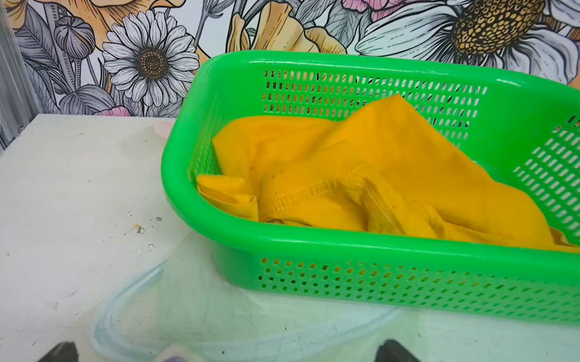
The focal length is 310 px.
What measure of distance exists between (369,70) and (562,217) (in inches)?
8.65

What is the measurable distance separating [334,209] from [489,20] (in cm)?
36.8

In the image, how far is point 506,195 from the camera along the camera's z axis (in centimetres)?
25.8

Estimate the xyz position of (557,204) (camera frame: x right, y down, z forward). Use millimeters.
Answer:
(246, 22, 349)

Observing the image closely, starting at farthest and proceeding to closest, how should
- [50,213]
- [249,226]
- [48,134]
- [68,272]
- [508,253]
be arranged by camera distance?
1. [48,134]
2. [50,213]
3. [68,272]
4. [508,253]
5. [249,226]

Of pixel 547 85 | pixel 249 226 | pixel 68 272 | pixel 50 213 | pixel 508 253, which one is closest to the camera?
pixel 249 226

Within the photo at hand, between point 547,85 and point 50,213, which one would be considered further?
point 547,85

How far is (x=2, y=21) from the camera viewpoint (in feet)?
1.039

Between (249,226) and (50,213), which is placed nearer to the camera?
(249,226)

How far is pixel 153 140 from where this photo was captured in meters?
0.358

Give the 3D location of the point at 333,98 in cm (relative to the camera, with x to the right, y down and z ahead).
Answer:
(4.5, -8.9, 37.3)

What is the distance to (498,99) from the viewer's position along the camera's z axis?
0.389 metres

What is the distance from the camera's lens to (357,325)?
0.231 meters

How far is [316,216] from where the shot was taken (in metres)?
0.236

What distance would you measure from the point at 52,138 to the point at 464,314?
17.50 inches

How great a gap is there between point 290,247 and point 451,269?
0.274 feet

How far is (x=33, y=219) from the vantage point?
0.775ft

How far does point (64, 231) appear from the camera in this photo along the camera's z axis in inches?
9.20

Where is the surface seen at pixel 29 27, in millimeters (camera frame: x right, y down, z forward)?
(-329, -184, 333)

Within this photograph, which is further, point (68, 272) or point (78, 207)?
point (78, 207)

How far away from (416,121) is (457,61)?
0.740 ft

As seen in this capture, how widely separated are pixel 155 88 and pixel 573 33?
1.841 feet

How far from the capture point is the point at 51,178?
27.7 cm
